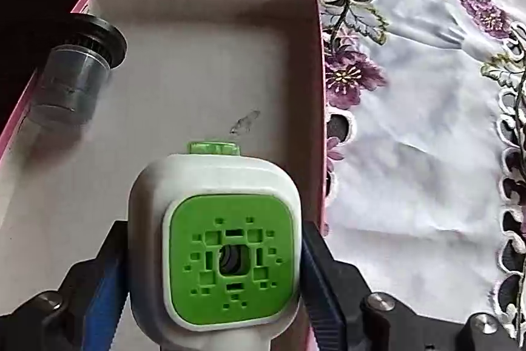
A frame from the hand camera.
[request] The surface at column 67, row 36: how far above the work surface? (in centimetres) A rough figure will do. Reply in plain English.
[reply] It's 5 cm up.
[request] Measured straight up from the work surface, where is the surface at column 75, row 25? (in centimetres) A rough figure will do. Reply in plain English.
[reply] Its height is 6 cm.
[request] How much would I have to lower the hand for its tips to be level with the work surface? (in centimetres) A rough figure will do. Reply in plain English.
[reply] The drop is 8 cm.
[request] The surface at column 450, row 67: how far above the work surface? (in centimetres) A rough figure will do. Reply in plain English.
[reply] Its height is 0 cm.
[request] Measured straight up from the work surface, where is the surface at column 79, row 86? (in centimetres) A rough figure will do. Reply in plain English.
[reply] Its height is 4 cm.
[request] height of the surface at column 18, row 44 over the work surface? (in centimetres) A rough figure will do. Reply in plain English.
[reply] It's 0 cm up.
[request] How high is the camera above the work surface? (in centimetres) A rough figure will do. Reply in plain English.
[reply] The camera is at 20 cm.
